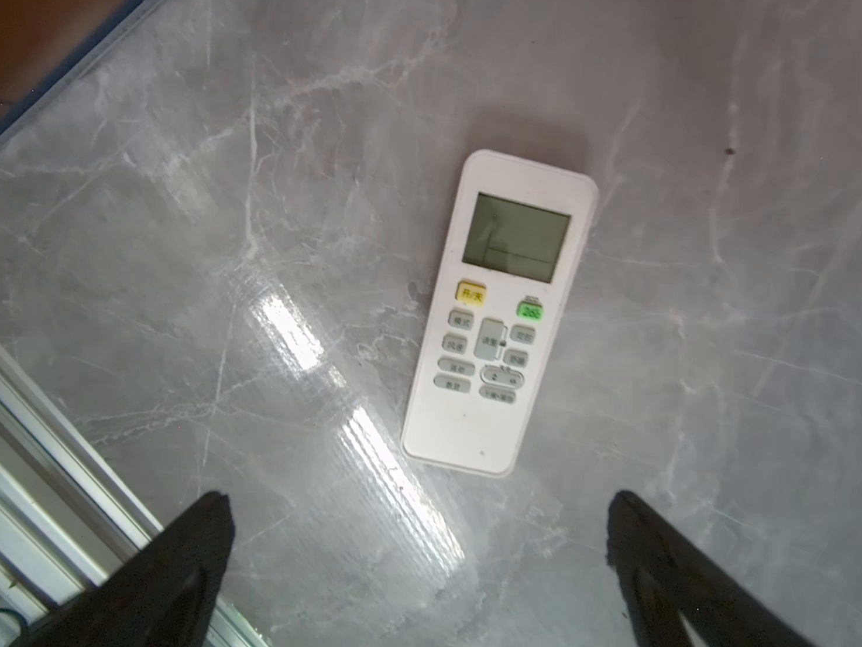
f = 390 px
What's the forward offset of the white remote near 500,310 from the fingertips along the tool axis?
0.082 m
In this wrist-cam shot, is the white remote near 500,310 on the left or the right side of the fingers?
Right
